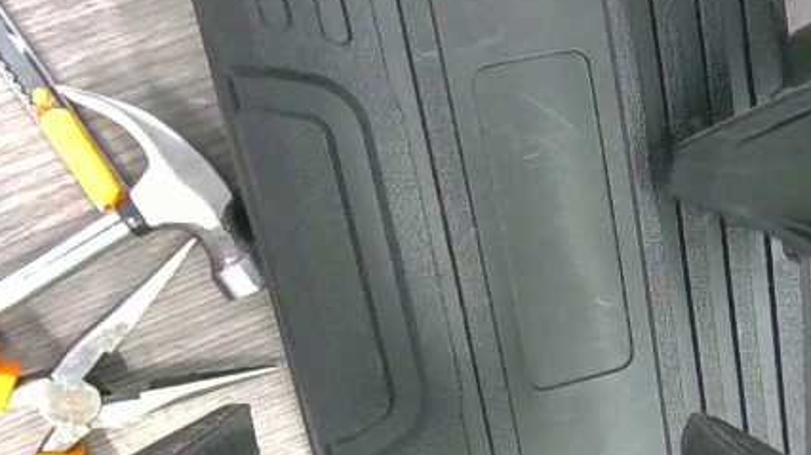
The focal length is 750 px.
To slide the hammer at (179, 193) away from the centre of the photo, which side of it should I push, right or left? Answer in JSON. -> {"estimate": "right"}
For a person standing where the camera is and facing the same way, which hand, right or left, is farther from the hammer at (179, 193)? Answer in JSON. -> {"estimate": "right"}
